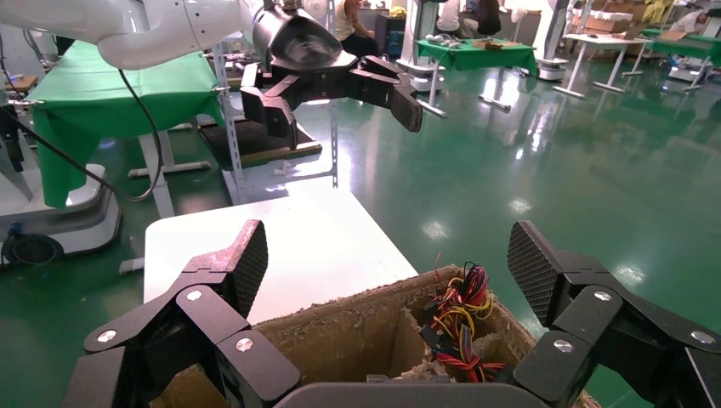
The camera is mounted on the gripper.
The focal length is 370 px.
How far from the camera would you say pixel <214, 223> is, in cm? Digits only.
103.2
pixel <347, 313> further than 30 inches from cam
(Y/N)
N
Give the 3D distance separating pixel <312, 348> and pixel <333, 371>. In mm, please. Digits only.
64
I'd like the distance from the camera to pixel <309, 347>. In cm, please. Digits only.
44.0
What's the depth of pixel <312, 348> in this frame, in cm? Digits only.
44.4
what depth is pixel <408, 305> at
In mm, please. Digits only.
493
